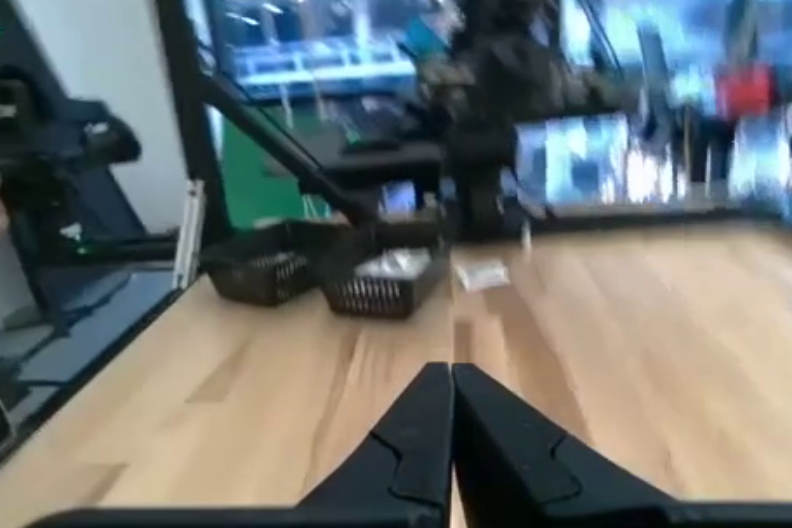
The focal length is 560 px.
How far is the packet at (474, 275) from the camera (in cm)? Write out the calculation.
Actual size ≈ 6.3 cm
Edge pixels: (455, 279), (507, 271)
Apparent size = √((507 - 455)² + (279 - 271)²) = 53 px
Depth = focal length × actual size / apparent size = 560 × 6.3 / 53 = 66.6 cm
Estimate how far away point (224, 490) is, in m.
0.349
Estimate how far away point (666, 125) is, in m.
2.766
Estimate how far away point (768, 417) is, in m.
0.374
